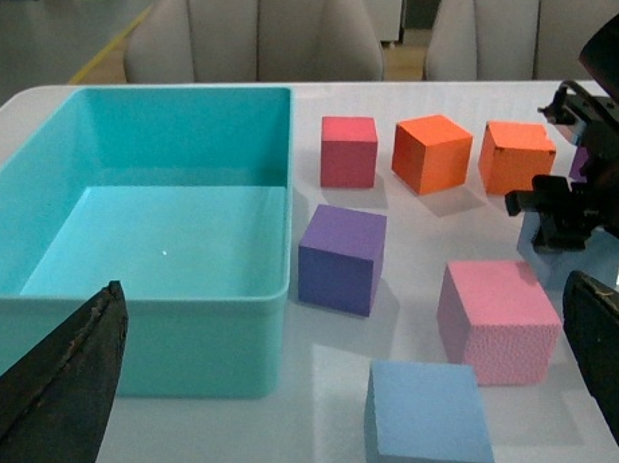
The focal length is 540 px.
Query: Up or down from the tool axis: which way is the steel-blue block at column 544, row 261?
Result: down
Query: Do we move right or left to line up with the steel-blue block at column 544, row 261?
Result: right
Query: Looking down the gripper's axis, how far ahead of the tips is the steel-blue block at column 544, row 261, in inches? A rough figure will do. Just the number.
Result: 10
